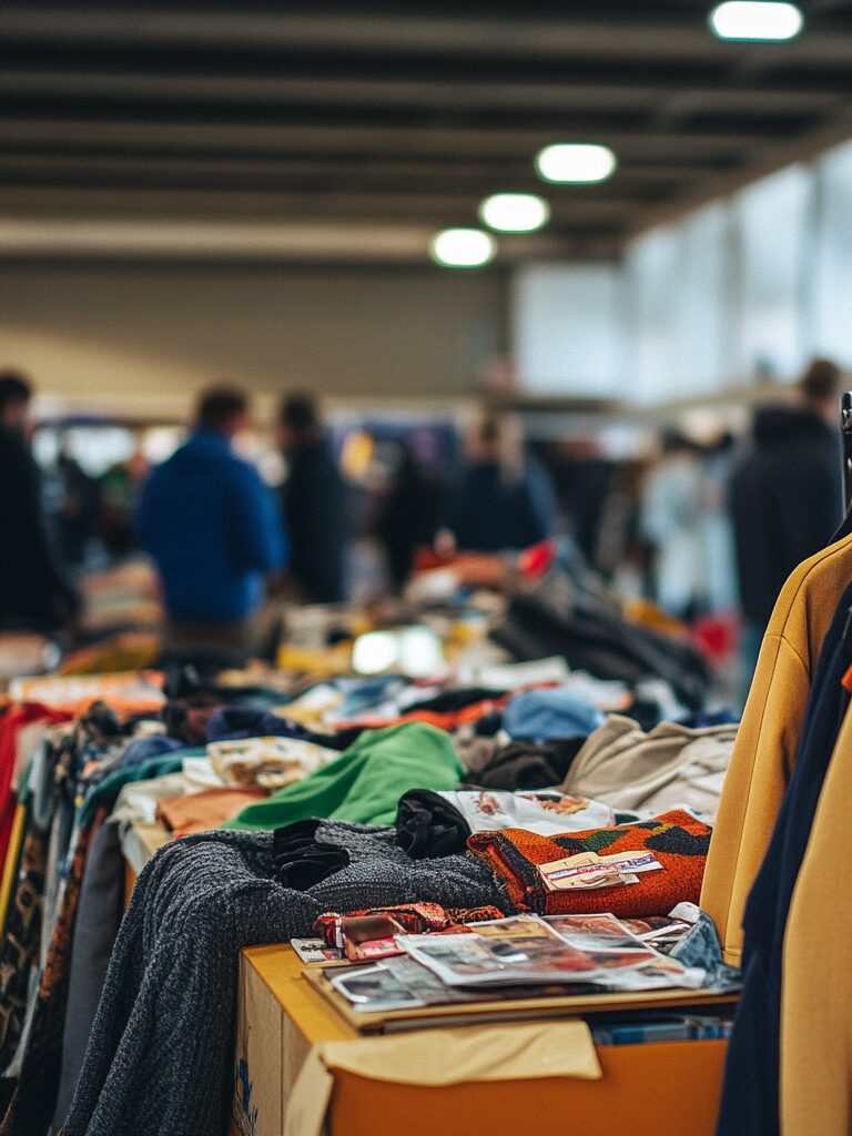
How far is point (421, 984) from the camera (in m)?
1.69
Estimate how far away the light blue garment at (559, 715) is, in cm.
293.8
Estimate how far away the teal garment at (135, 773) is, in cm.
267.8
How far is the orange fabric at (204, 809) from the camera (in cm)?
245.7
